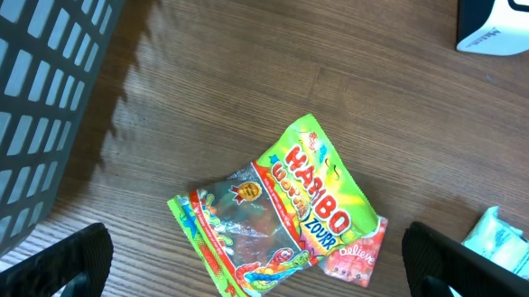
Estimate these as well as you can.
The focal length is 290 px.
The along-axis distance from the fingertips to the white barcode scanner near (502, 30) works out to 10.0in.
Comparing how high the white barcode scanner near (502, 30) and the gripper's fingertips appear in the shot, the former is higher.
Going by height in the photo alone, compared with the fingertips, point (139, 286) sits lower.
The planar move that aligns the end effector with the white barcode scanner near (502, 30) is 10.2in right and 1.5in up.
